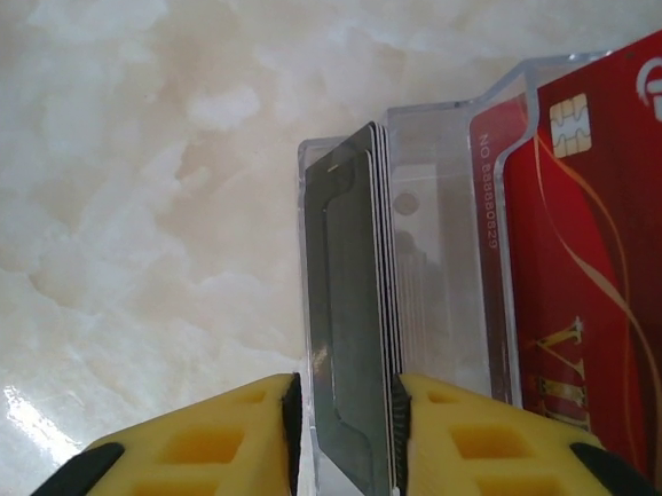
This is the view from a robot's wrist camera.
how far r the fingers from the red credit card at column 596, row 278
About 53 millimeters.
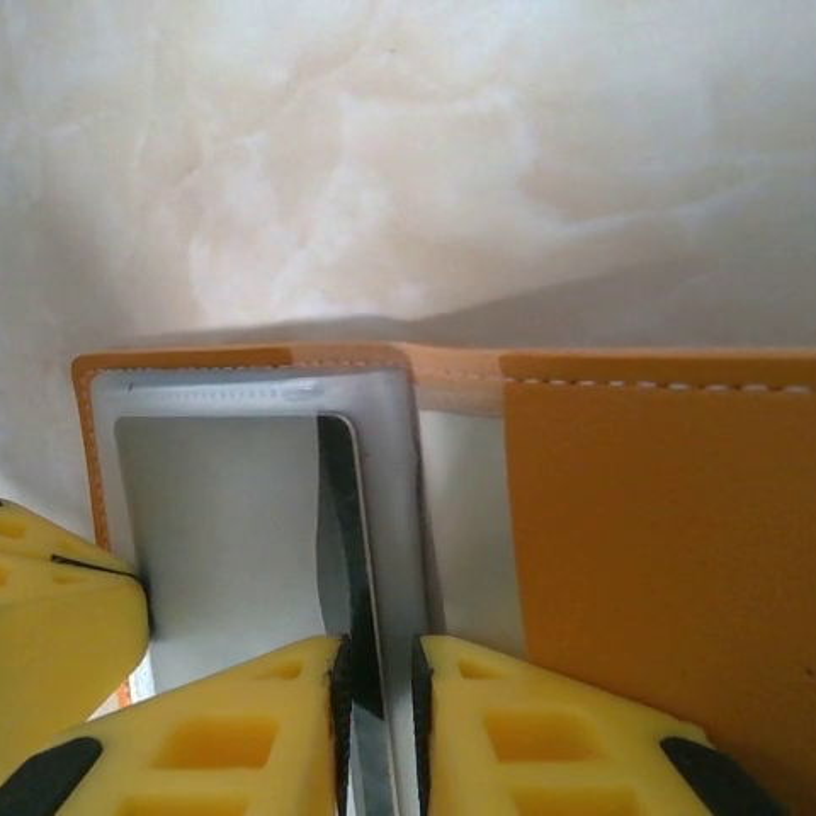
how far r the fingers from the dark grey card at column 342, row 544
About 18 millimeters.
